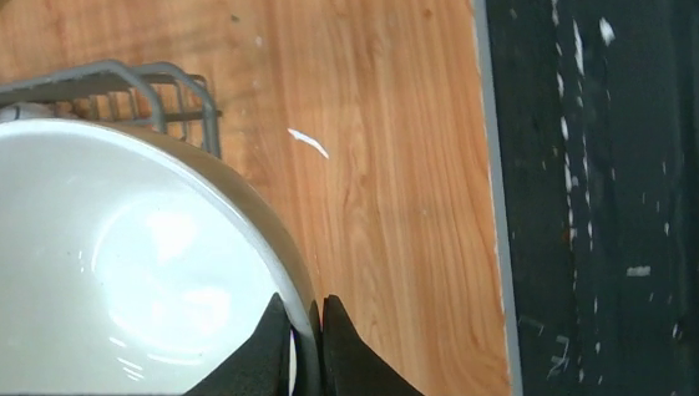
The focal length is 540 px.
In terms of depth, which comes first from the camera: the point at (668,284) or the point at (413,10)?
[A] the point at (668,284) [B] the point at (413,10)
A
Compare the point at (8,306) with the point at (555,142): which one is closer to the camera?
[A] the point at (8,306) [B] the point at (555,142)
A
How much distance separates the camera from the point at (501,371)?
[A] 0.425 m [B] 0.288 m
B
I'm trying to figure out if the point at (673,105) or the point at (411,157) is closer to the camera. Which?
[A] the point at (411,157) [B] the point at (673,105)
B
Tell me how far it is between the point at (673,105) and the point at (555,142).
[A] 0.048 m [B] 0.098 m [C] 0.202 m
A
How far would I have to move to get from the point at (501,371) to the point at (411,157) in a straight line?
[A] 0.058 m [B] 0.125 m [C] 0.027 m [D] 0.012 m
B
